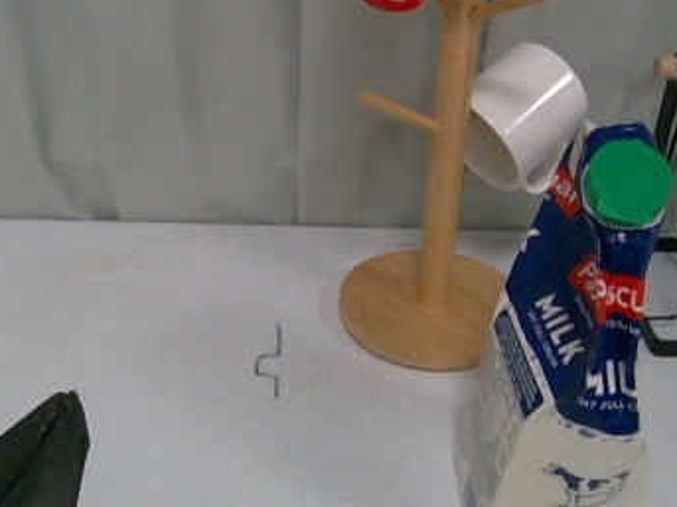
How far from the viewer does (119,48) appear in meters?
0.52

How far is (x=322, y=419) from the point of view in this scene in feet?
1.51

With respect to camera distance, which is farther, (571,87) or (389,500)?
(571,87)

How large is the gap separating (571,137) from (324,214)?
211 millimetres

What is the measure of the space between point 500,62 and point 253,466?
0.28 metres

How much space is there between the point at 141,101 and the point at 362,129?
0.16 m

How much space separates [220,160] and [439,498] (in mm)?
302

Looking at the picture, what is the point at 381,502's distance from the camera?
41.1 centimetres

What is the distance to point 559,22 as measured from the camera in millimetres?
520

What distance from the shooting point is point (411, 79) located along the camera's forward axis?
545mm

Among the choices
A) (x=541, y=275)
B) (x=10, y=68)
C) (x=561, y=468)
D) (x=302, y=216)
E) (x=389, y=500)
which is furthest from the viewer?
(x=302, y=216)

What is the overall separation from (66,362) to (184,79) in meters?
0.21

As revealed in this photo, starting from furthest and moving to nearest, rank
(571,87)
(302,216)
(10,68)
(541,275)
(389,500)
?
(302,216) > (10,68) > (571,87) > (389,500) > (541,275)

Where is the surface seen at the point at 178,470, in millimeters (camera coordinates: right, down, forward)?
(-86, 117, 425)

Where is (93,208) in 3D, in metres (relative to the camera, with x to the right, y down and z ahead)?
(-0.198, -0.037, 0.631)

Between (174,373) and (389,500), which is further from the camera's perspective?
(174,373)

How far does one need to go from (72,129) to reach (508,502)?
0.41 m

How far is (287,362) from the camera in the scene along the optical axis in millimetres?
502

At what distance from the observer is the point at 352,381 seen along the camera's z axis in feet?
1.60

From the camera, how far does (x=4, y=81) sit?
0.54 meters

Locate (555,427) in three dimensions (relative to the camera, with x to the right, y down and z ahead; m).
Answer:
(0.086, 0.069, 0.317)

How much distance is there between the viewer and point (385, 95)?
55.2 cm

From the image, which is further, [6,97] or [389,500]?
[6,97]
